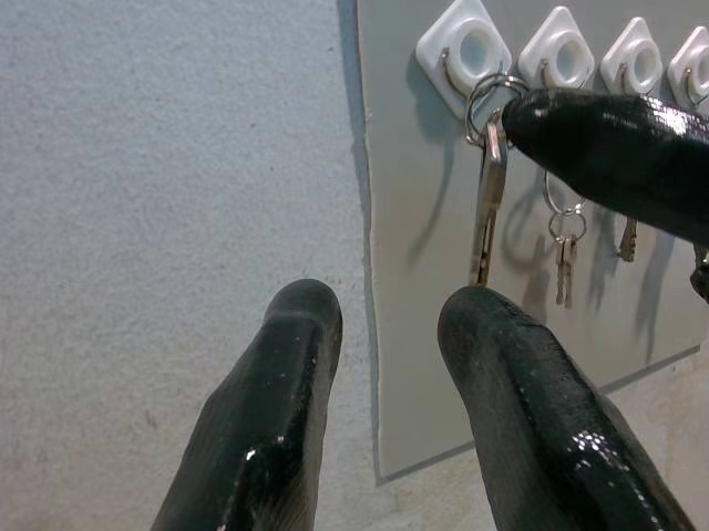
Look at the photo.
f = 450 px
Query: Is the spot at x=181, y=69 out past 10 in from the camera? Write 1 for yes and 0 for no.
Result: 0
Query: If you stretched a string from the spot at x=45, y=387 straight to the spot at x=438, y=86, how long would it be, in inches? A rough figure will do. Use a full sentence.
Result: The spot at x=45, y=387 and the spot at x=438, y=86 are 7 in apart.
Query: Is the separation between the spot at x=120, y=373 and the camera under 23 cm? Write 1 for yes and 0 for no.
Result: 1
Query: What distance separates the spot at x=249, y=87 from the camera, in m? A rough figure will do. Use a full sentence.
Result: Relative to the camera, the spot at x=249, y=87 sits at a depth of 0.17 m.
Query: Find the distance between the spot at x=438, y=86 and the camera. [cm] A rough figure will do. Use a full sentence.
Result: The spot at x=438, y=86 appears at a camera distance of 20 cm.
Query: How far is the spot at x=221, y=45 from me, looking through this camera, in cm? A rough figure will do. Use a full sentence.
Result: The z-distance from the camera to the spot at x=221, y=45 is 16 cm.
